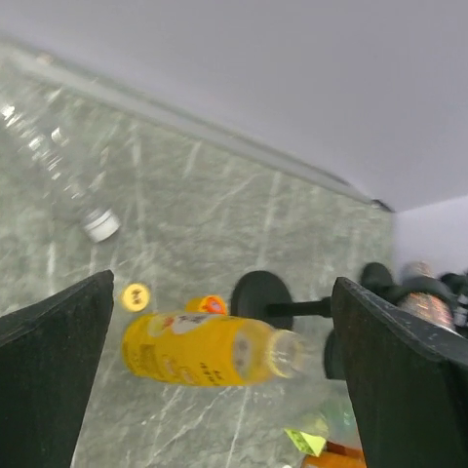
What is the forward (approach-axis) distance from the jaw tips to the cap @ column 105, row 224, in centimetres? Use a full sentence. The approach-axis offset between the TCP and the cap @ column 105, row 224 is 16.5cm.
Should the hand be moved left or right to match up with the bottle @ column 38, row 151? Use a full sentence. To reach the bottle @ column 38, row 151, the hand has to go left.
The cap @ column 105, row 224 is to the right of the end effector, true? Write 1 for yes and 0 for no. 0
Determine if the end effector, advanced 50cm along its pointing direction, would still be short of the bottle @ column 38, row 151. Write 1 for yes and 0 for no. 0
